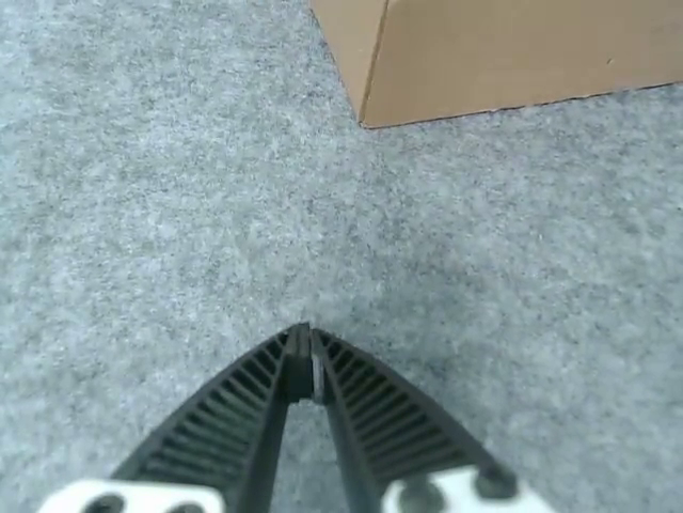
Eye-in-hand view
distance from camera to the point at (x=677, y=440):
16.9 cm
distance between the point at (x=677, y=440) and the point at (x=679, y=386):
2.1 cm
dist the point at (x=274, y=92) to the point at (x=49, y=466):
16.6 cm
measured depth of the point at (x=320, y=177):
20.1 cm
